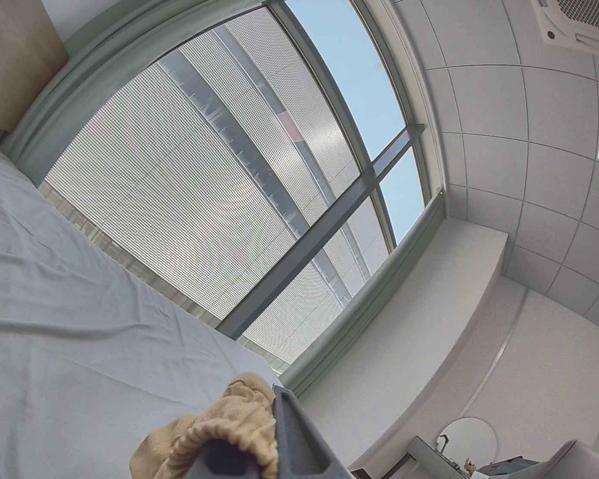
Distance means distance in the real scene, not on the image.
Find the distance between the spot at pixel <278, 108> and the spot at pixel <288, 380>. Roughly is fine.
~6 ft

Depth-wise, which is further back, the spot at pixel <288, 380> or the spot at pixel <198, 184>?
the spot at pixel <288, 380>

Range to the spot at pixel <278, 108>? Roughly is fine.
~4 ft

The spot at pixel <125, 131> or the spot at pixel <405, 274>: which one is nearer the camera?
the spot at pixel <125, 131>

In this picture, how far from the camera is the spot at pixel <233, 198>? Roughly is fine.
~4 ft

